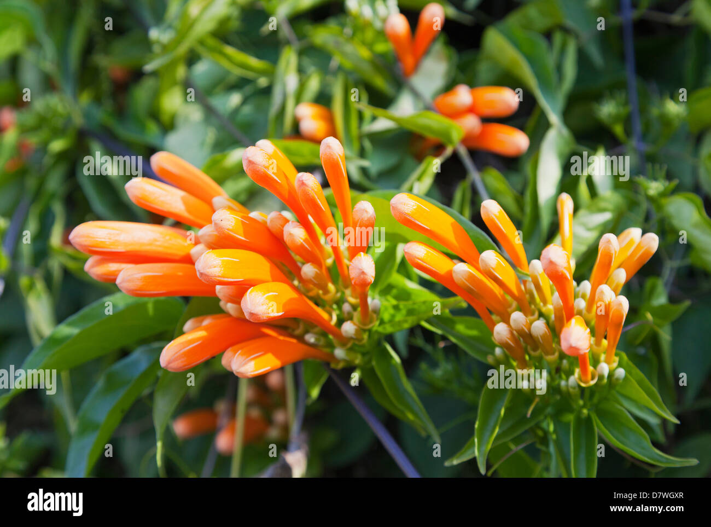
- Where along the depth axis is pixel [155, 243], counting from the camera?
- That's 27.1 centimeters.
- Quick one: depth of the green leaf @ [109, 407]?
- It's about 29.8 centimeters away.
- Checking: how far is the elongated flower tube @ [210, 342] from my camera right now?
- 26.1 centimeters, roughly.
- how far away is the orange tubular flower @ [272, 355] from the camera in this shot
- Somewhere near 26.2 centimeters.
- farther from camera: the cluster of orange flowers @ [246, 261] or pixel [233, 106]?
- That would be pixel [233, 106].
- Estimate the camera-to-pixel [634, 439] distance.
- Somewhere near 25.9 centimeters.
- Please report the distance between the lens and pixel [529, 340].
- Somewhere near 26.1 centimeters.
